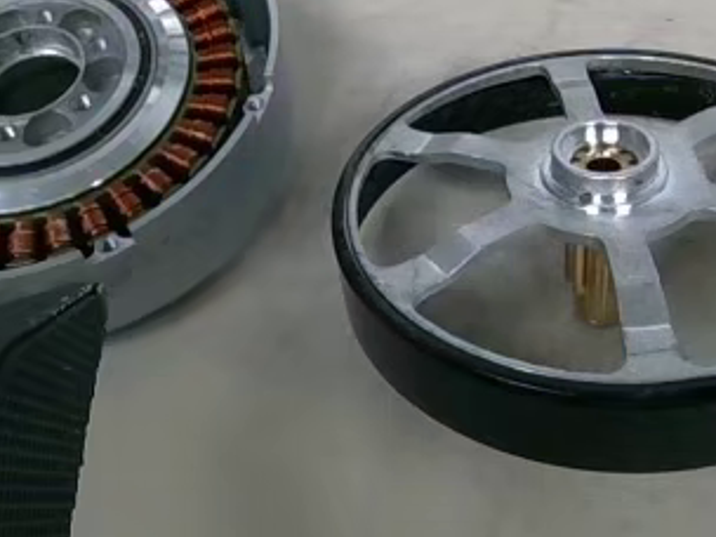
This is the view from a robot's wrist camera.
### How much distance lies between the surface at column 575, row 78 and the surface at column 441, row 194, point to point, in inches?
1.2 inches

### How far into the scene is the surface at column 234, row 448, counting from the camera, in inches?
5.9 inches

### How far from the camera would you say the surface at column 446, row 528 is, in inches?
5.6 inches

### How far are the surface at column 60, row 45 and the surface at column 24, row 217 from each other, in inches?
1.5 inches

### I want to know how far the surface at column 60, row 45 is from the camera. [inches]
6.7 inches

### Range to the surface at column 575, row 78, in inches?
6.4 inches

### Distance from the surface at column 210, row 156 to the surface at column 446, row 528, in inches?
2.8 inches

